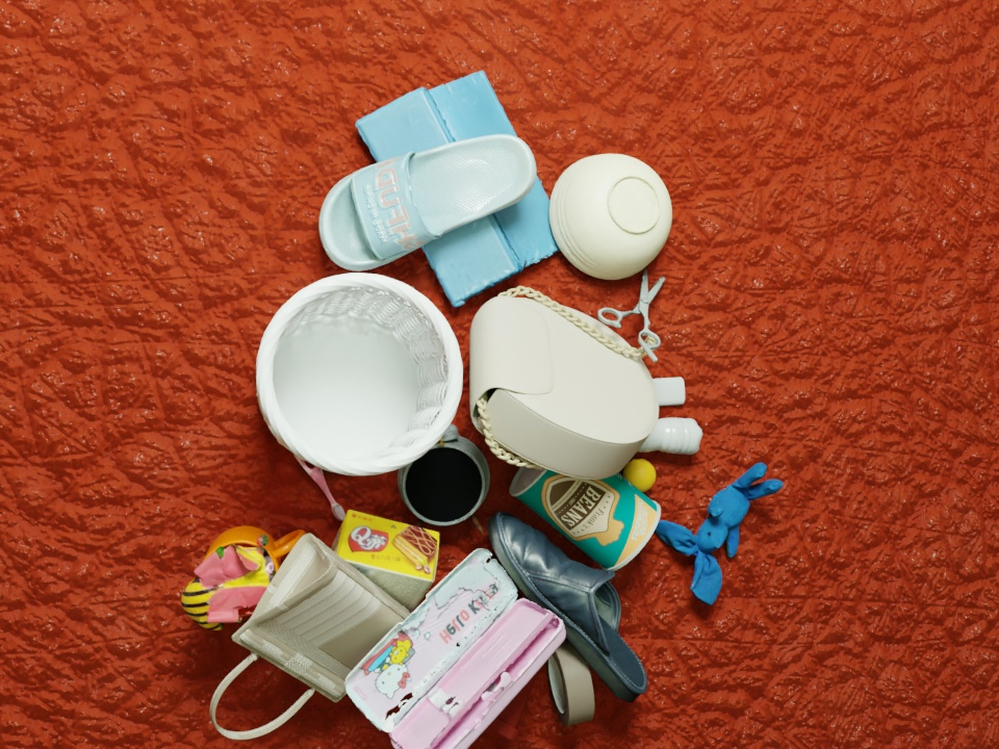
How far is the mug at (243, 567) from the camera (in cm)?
99.7
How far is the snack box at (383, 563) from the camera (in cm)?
103.1
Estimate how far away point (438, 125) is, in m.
1.049
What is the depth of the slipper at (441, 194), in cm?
101.6
